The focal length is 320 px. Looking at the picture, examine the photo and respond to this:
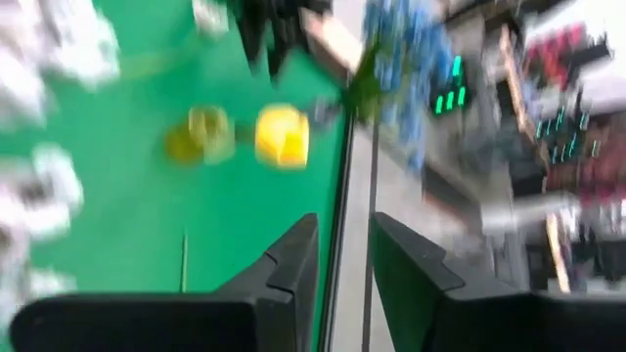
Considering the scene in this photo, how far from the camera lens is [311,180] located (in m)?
0.66

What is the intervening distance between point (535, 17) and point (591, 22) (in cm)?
65.3

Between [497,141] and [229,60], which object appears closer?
[229,60]

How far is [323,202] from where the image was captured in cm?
66.8

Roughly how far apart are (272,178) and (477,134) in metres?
3.32

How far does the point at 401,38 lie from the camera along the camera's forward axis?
16.80 inches

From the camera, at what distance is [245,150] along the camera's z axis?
1.838ft

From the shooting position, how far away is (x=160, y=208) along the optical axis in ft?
1.41

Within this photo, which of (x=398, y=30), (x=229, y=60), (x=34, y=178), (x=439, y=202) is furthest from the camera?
(x=439, y=202)

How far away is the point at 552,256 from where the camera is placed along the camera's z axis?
2.57 meters

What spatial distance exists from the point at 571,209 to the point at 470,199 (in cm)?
116.3

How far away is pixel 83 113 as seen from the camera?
0.39 metres

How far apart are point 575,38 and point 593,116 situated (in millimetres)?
903

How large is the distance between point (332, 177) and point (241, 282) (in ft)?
2.14

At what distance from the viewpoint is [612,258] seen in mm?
2884

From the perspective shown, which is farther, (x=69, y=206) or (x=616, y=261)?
(x=616, y=261)

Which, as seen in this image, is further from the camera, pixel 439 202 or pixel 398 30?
pixel 439 202

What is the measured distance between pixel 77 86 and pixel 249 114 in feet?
0.87

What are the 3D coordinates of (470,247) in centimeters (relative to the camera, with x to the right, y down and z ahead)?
(156.3, 72.0, 309.8)

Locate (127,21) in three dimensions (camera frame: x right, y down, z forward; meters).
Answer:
(-0.275, -0.229, 0.467)

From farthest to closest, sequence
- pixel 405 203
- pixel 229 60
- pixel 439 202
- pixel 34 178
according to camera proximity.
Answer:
pixel 439 202, pixel 405 203, pixel 229 60, pixel 34 178

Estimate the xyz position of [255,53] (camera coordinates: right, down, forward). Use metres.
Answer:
(-0.081, -0.174, 0.451)

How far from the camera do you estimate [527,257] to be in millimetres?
2719
